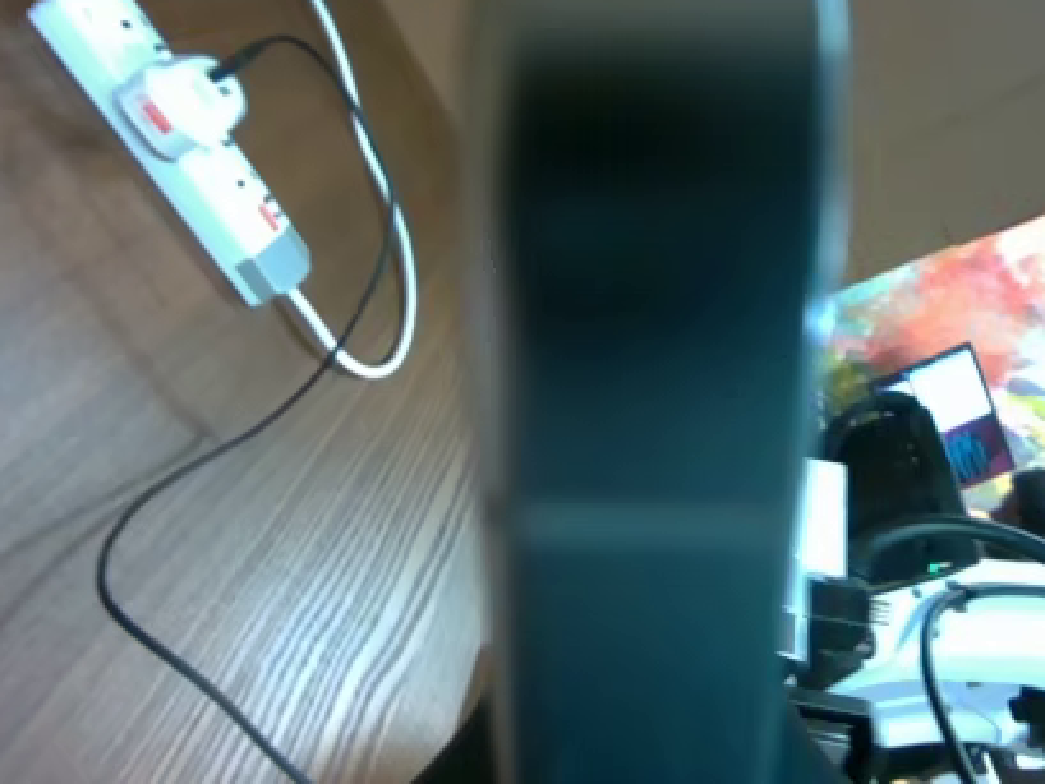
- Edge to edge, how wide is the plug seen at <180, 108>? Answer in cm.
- 5.0 cm
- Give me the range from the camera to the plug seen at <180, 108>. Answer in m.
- 0.453 m
